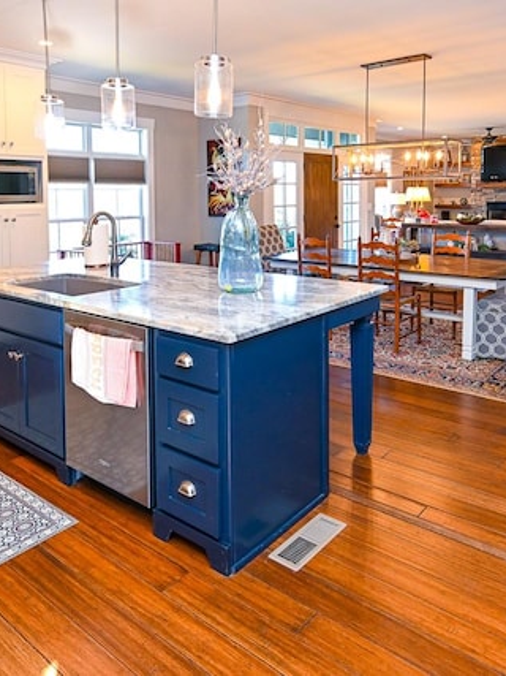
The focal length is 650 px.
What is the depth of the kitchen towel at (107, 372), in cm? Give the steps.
Endpoints: (106, 335), (106, 404)
True size ~ 27.5 cm
Size in the image = 404 - 335 = 69 px
Distance from the camera = focal length * true size / size in the image = 650 * 27.5 / 69 = 259.1 cm
